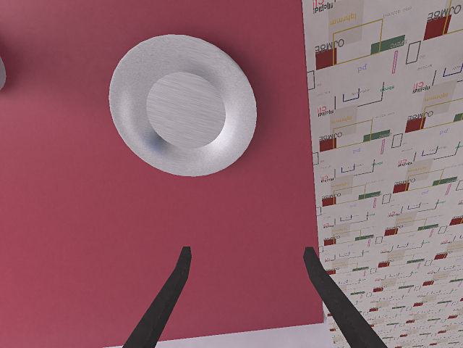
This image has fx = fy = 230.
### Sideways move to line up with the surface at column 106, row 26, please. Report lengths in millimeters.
148 mm left.

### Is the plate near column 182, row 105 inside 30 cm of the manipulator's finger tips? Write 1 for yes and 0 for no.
1

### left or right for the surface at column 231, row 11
Left.

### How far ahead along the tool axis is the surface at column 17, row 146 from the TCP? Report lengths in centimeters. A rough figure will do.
21 cm.

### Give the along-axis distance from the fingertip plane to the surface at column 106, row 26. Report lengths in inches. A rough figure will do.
8 in.

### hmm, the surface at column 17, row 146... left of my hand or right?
Left.

